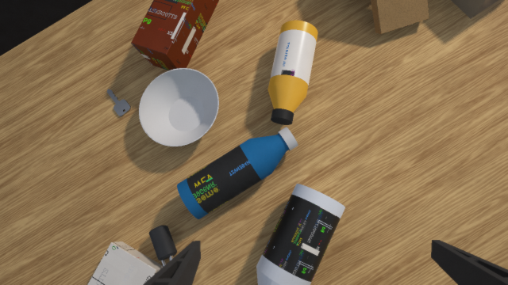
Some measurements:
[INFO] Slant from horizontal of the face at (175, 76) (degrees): 55 degrees
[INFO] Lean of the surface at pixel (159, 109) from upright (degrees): 48 degrees
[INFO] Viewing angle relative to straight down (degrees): 17 degrees
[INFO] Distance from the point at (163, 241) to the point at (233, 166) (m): 0.138 meters
